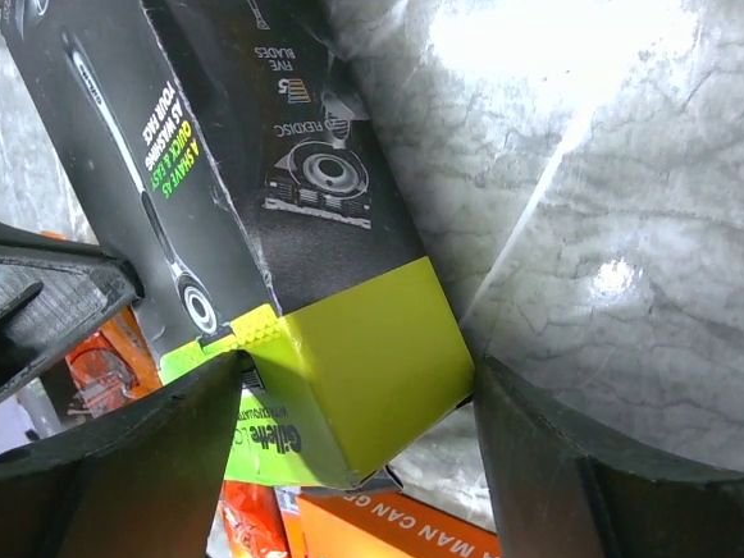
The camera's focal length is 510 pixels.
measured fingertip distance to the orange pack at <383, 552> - 77 mm.
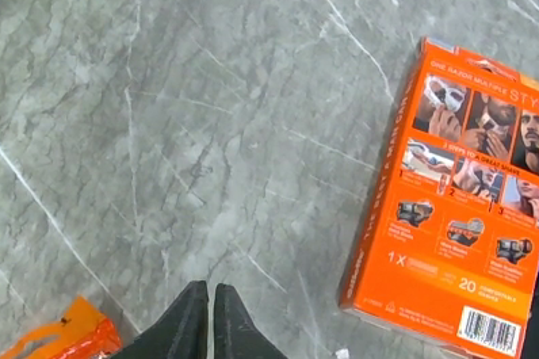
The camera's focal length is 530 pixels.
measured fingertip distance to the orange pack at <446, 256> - 199 mm.
